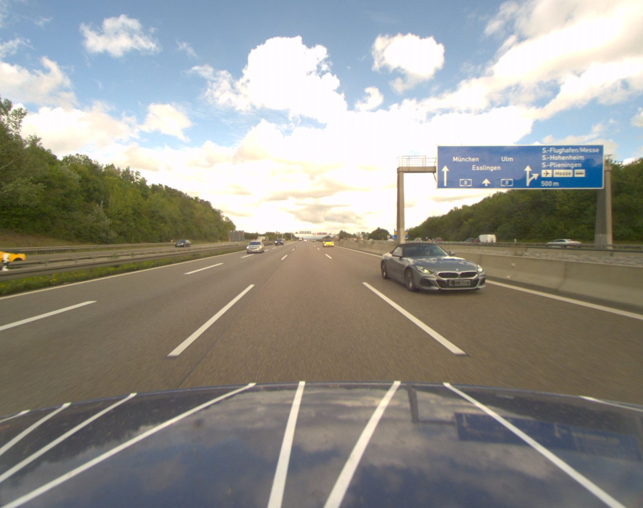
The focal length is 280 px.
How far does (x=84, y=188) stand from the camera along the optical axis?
4254 cm

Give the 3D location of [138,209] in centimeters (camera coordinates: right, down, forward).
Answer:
(-3638, -887, 5261)

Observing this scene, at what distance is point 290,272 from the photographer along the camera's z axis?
14.0 meters

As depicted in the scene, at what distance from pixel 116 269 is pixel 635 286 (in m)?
18.9

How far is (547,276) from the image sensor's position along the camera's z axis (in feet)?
27.1

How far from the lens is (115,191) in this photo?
149 ft

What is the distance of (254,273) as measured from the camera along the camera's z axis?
1345cm

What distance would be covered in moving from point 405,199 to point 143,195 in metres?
61.6

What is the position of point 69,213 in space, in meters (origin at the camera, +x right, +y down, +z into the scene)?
(-32.33, -5.15, 33.50)

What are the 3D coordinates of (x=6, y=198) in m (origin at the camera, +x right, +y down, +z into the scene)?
(-32.18, -5.58, 26.18)

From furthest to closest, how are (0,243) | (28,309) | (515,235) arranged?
1. (515,235)
2. (0,243)
3. (28,309)

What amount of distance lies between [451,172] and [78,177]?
160ft

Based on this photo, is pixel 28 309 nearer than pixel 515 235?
Yes

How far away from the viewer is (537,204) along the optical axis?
70.3 meters

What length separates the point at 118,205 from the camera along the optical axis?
44.0 m

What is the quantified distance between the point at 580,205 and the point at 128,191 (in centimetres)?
8456

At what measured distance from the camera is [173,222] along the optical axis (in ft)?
235

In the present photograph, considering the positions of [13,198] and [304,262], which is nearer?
[304,262]

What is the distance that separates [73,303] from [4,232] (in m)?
31.5

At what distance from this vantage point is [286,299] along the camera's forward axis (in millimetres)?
7815

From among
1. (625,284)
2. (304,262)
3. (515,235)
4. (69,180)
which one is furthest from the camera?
(515,235)

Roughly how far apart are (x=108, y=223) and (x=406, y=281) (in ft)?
148

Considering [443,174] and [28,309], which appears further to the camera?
[443,174]
